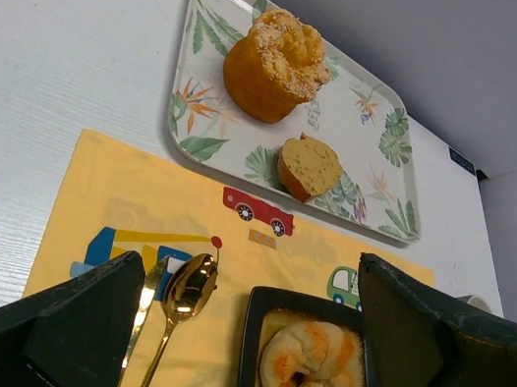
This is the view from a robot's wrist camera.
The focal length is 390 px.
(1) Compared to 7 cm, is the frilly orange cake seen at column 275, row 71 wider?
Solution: yes
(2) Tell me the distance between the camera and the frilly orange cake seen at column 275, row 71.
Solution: 41.9 cm
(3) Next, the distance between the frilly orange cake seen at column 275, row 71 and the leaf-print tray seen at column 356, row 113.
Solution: 25.5 cm
